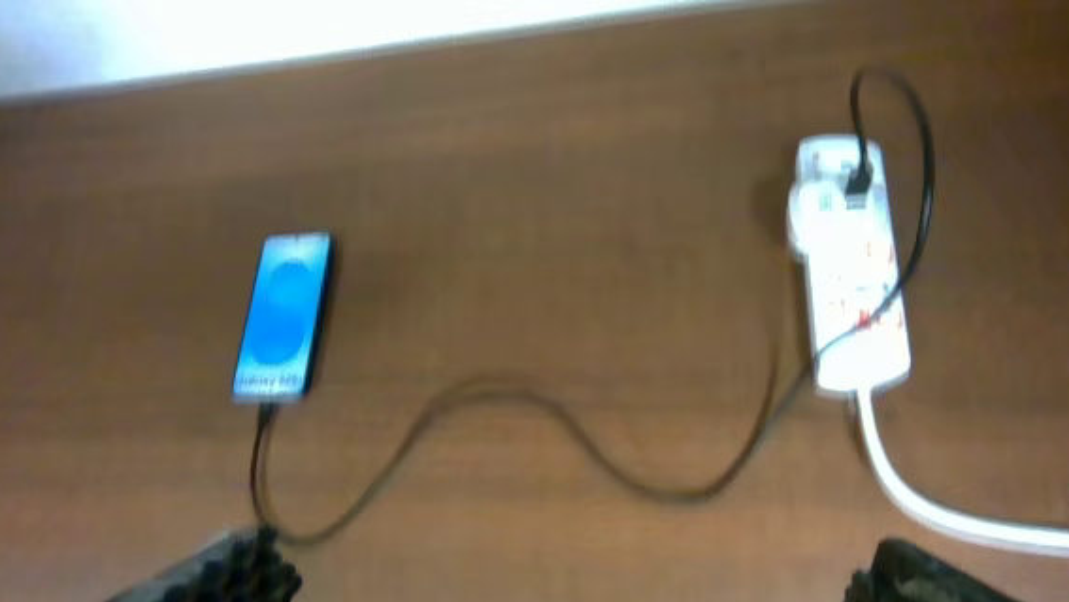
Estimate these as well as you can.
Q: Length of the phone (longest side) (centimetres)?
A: Approximately 16.5 cm.
